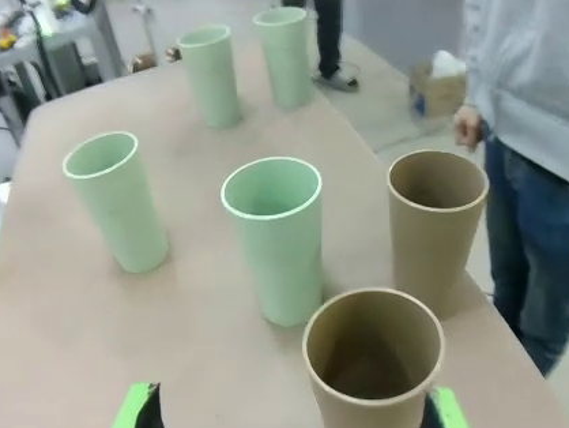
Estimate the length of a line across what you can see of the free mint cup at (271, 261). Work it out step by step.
Real size ≈ 16.4 cm
Edge pixels: (271, 158), (271, 322)
Size in the image = 322 - 158 = 164 px
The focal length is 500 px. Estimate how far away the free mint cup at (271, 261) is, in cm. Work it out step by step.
Distance = focal length * real size / size in the image = 500 * 16.4 / 164 = 50.0 cm
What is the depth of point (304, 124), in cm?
76.1
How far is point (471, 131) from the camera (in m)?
0.763
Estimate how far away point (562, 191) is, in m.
0.601
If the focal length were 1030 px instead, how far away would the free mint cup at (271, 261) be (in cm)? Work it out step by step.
Distance = focal length * real size / size in the image = 1030 * 16.4 / 164 = 103.0 cm
